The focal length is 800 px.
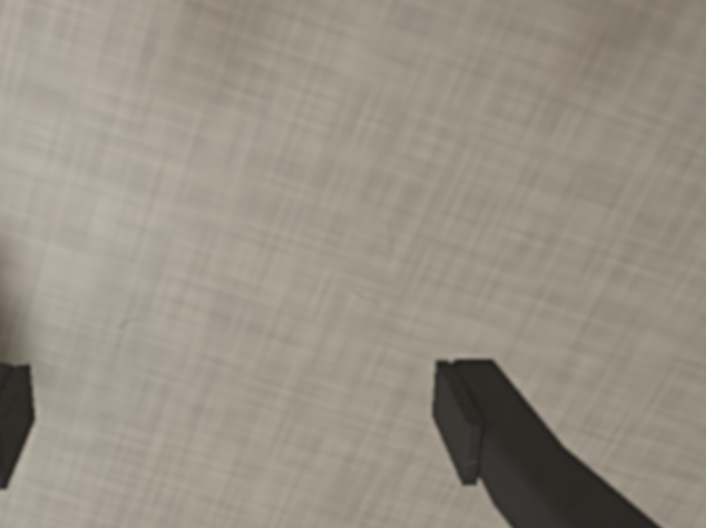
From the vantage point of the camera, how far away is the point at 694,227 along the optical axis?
0.216 m

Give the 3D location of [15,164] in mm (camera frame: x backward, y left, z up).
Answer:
(-187, 84, 25)

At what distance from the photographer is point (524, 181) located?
0.206m

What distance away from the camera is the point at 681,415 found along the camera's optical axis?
0.785ft

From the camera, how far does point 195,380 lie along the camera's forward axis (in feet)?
0.715

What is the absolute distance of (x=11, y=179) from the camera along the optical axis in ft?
0.619

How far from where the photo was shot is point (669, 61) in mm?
198

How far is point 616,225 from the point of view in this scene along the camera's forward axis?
0.213 m

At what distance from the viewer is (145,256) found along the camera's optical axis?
0.661 feet

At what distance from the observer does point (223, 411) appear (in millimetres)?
223
